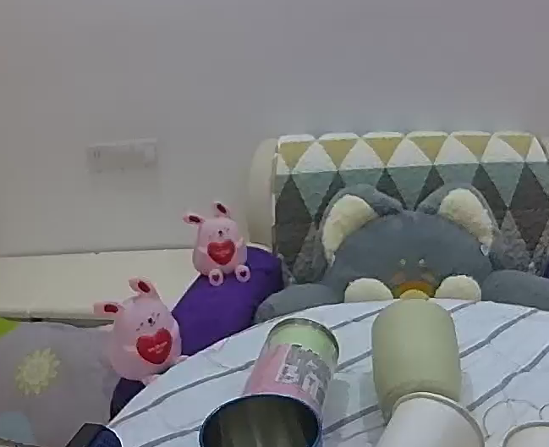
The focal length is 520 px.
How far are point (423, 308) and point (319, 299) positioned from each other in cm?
58.8

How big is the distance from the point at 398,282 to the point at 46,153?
1179 mm

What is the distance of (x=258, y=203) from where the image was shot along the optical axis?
125.1cm

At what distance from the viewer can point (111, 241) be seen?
1605 mm

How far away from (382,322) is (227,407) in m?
0.198

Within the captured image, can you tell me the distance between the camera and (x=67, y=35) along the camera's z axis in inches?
55.65

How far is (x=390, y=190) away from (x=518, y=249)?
31.2 centimetres

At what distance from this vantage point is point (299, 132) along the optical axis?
1352 millimetres

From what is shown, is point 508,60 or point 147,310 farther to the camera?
point 508,60

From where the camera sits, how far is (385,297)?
0.986 meters

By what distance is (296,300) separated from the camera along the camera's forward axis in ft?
3.291

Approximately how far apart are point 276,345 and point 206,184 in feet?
3.553

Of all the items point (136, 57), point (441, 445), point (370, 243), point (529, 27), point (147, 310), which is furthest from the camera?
point (136, 57)

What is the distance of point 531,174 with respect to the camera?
3.551 ft

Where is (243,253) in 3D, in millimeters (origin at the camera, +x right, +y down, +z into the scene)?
(-64, 61, 1071)

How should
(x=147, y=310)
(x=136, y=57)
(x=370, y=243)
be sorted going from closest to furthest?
(x=147, y=310), (x=370, y=243), (x=136, y=57)

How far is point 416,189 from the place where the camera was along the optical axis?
3.686ft

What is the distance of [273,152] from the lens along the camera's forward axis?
4.161 feet

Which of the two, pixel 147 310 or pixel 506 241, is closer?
pixel 147 310

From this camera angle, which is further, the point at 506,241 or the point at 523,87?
the point at 523,87

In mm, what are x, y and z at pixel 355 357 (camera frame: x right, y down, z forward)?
(78, 131, 494)

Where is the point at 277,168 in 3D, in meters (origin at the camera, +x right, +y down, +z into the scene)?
(0.005, -0.129, 1.229)

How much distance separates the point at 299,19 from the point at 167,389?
104.1 cm
